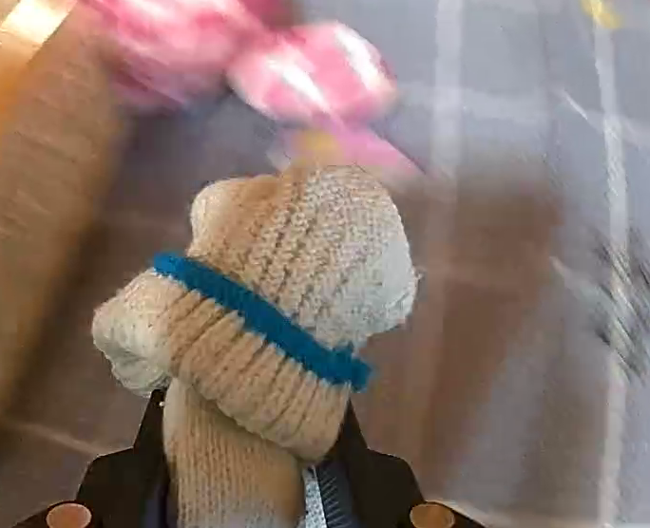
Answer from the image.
**Camera distance of pixel (580, 494)? Tell me briefly.**
About 199 millimeters.

**Is pixel (296, 271) or pixel (81, 422) the nearer one? Tell me briefly.**
That's pixel (296, 271).

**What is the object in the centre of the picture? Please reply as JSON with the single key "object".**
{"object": "bundled knitted item, apparently a sock"}

**Distance of pixel (81, 422) relative to the rolled beige-and-grey knit sock at pixel (280, 271)? Tell me briefly.**
Around 148 millimeters, point to point.

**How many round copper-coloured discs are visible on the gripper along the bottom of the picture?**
Two round copper-coloured discs are visible.

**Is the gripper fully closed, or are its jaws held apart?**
The jaws are held apart, with a knitted item between them.

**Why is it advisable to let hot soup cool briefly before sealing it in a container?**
Trapped steam can cause condensation and a build-up of pressure inside the container.

